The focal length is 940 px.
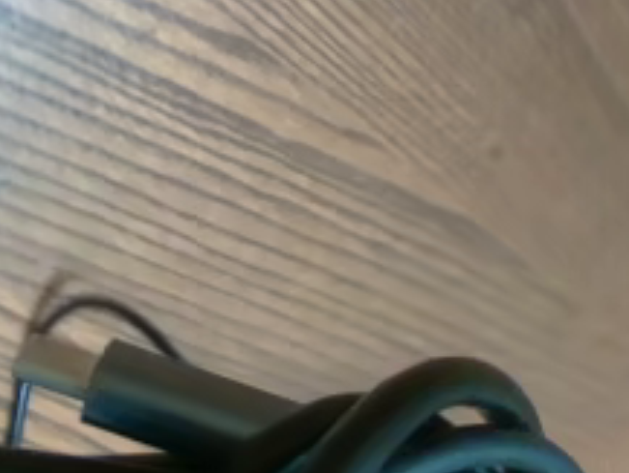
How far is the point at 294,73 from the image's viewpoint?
14.56 inches

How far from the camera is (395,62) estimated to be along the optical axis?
0.40 m

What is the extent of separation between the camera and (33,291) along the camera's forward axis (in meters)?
0.33

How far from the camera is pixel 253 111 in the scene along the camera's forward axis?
1.192ft

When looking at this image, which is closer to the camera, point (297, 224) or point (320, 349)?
point (297, 224)

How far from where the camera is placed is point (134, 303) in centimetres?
35.7

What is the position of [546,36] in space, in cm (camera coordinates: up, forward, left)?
(8.8, 45.0, -10.2)

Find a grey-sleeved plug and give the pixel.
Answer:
[152,396]

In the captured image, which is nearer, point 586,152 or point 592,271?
point 586,152

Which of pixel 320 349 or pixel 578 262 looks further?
pixel 578 262

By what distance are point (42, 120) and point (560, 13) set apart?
251mm

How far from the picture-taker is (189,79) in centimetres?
34.2

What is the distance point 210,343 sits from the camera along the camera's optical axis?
386 mm

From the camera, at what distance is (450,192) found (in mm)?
445

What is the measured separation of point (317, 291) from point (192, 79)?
4.55 inches

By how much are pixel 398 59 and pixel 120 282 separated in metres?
0.15

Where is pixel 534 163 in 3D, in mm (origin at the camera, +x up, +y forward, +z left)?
(33, 474, -104)

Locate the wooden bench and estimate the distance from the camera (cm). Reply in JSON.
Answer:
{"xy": [282, 68], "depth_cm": 36.6}
